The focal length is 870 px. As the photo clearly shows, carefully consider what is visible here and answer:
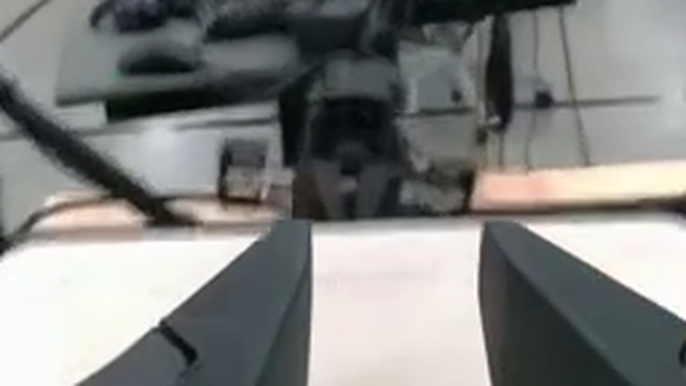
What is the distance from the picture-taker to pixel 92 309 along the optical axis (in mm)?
489

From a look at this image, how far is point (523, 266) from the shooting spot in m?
0.090

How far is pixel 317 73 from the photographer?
0.640 m

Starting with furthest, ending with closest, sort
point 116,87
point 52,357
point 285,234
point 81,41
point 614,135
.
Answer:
point 614,135 → point 81,41 → point 116,87 → point 52,357 → point 285,234

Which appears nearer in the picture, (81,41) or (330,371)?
(330,371)

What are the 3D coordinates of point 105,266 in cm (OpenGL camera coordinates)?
(-13.2, -4.0, -48.4)

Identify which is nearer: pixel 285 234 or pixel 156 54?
pixel 285 234

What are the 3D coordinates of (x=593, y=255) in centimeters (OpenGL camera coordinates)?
(13.3, -3.2, -47.2)

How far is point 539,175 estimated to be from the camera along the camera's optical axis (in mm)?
967

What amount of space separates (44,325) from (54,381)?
0.103 feet

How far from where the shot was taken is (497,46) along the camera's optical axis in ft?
5.590

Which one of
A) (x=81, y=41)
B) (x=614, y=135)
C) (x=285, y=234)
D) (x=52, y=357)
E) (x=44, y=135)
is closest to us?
(x=285, y=234)

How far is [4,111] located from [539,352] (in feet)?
2.456

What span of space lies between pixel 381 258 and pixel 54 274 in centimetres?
18.1

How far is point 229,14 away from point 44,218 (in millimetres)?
476

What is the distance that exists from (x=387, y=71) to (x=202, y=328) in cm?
54.4

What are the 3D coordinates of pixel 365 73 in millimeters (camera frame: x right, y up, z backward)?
(15, 84, -602)

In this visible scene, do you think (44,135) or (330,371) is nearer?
(330,371)

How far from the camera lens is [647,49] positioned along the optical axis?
12.035 ft

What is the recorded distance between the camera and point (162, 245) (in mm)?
480

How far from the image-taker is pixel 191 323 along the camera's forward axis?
3.03 inches

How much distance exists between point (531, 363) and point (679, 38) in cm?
398.1

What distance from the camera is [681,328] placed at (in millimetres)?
76
